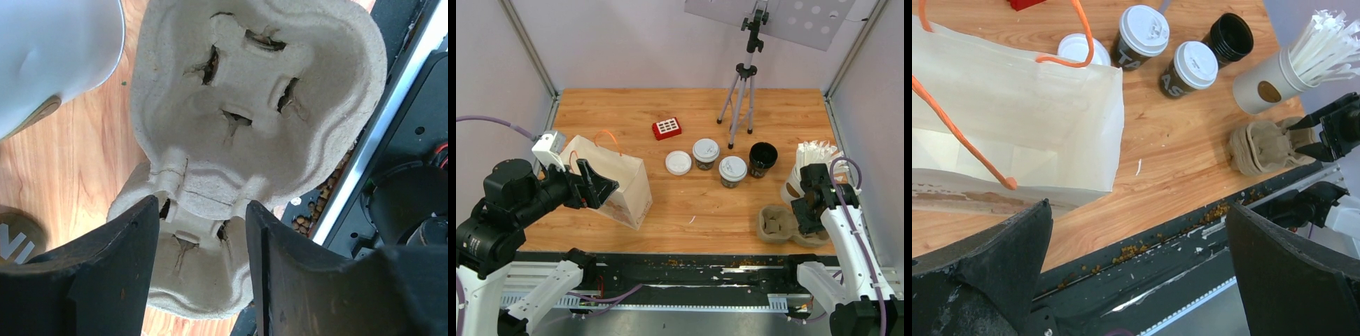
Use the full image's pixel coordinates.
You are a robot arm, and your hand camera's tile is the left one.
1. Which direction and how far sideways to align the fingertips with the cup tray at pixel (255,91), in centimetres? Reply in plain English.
Measured left/right from the fingertips, the cup tray at pixel (255,91) sits 3.0 centimetres right.
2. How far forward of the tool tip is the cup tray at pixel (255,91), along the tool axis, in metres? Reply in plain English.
Counting only the direction the gripper points, the cup tray at pixel (255,91) is ahead of the jaw tips by 0.062 metres.
